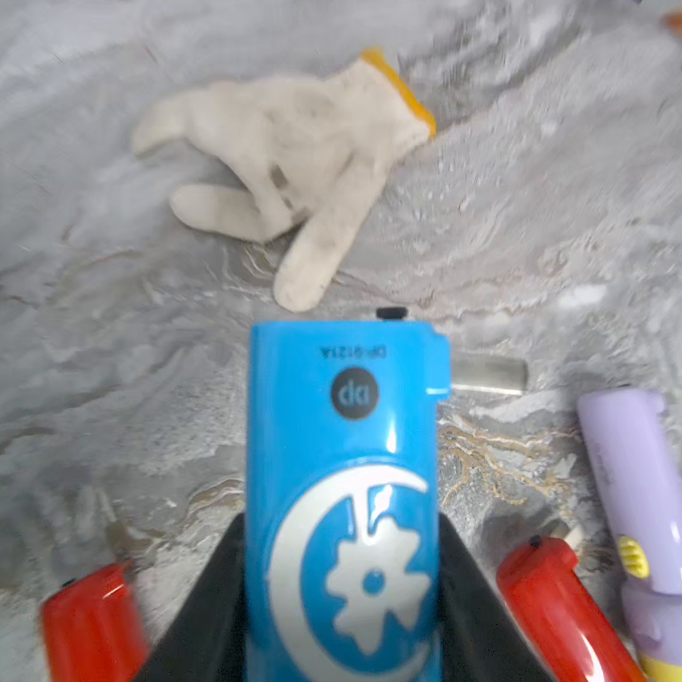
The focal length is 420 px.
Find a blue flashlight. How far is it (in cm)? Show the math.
Location: (342, 465)
Edges: (247, 507), (437, 511)
Apparent span = sqrt((437 - 247)**2 + (511 - 507)**2) = 190 px
True span ~ 3.0 cm
Depth = focal length * true span / apparent span = 420 * 3.0 / 190 = 6.6 cm
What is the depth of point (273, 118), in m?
0.243
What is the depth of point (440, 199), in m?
0.268
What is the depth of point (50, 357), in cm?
23.5
